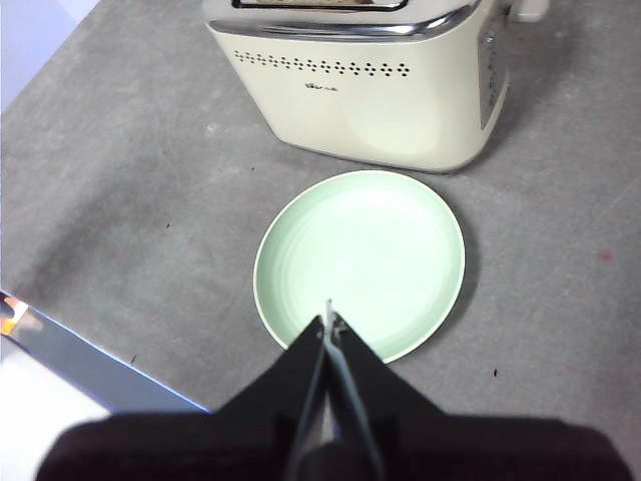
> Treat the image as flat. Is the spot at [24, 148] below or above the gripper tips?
above
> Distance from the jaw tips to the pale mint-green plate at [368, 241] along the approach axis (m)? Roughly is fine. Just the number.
0.29
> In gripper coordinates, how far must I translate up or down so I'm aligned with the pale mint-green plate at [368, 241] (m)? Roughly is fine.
down by 0.09
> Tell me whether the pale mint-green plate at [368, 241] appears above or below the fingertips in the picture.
above
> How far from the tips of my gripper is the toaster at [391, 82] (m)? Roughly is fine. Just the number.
0.26
